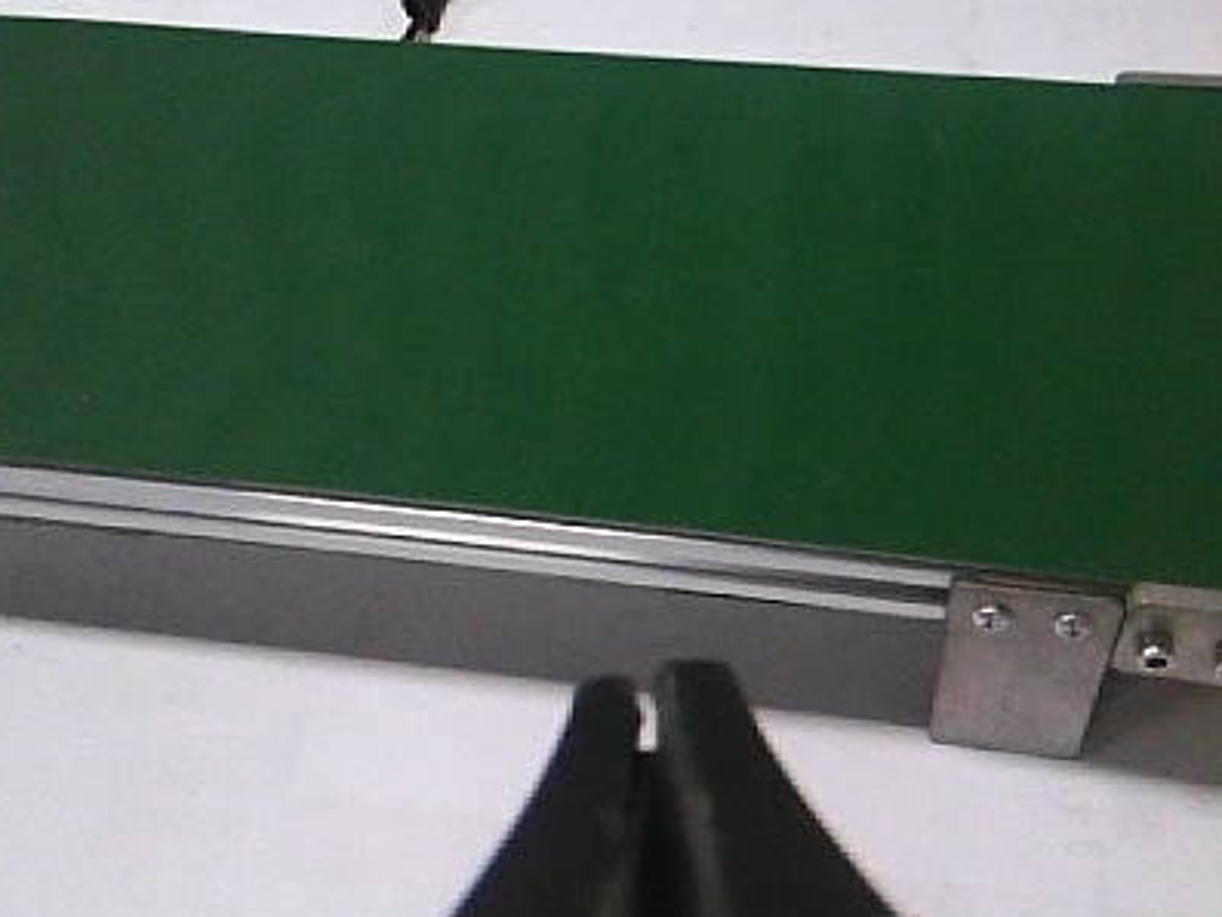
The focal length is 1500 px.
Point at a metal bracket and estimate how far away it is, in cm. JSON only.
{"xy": [1029, 647], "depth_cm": 30.7}
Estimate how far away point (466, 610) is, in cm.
37.7
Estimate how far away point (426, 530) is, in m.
0.319
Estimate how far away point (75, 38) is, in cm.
42.2
